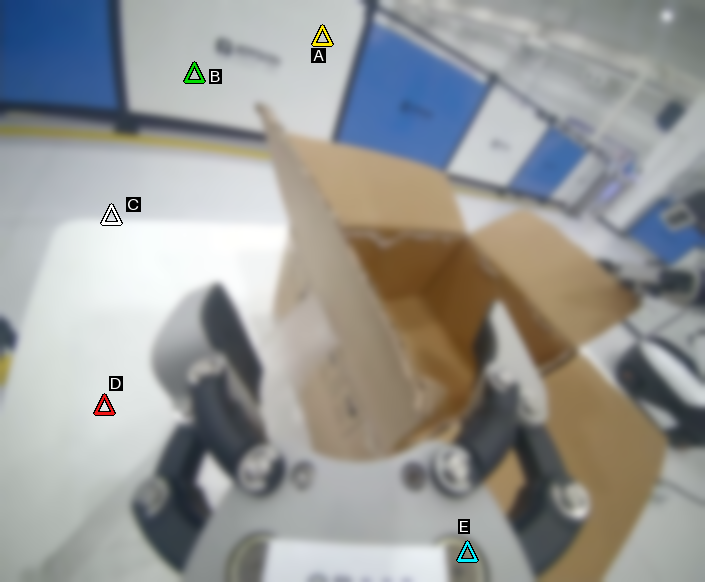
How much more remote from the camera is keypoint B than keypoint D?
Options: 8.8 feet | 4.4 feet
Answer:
4.4 feet
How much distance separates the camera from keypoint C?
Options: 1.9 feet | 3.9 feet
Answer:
3.9 feet
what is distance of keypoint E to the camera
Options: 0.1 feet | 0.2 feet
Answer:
0.2 feet
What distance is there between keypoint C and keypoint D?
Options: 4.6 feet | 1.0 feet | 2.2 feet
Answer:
4.6 feet
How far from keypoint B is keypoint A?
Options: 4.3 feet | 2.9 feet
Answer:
2.9 feet
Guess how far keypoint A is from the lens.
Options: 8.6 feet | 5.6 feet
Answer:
5.6 feet
